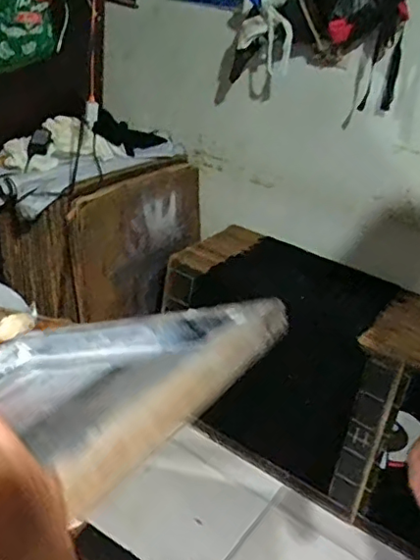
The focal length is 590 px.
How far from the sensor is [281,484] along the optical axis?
6.284ft

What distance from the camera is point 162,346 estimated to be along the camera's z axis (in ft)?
2.47

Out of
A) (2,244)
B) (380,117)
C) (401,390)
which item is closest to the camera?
(401,390)

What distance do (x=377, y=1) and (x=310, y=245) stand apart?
84.2 cm

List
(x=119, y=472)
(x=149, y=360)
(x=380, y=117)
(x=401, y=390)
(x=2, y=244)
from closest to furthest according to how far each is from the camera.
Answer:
1. (x=119, y=472)
2. (x=149, y=360)
3. (x=401, y=390)
4. (x=380, y=117)
5. (x=2, y=244)

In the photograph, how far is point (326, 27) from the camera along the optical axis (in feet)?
5.20

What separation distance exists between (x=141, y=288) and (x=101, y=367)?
1.28 meters

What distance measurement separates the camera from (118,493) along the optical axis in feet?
5.65

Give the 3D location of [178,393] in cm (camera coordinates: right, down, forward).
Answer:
(-2.8, 9.9, 51.9)

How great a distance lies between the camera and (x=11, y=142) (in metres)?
1.75

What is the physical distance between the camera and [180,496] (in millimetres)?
1798

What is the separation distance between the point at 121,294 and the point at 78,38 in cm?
79.9

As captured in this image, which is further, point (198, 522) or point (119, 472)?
point (198, 522)

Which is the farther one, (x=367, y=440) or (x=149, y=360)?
(x=367, y=440)

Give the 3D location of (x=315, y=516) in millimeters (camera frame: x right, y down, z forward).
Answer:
(322, 718, 1826)

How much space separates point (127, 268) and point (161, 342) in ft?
4.01

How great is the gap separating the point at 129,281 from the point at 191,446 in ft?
1.95

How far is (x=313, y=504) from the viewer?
1.86m

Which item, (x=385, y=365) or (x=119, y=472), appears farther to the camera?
(x=385, y=365)

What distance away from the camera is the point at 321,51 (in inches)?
65.65

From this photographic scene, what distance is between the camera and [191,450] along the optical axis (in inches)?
78.82

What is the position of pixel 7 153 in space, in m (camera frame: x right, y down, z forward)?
(-0.606, -0.379, 1.748)

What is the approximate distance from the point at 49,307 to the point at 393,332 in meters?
1.08
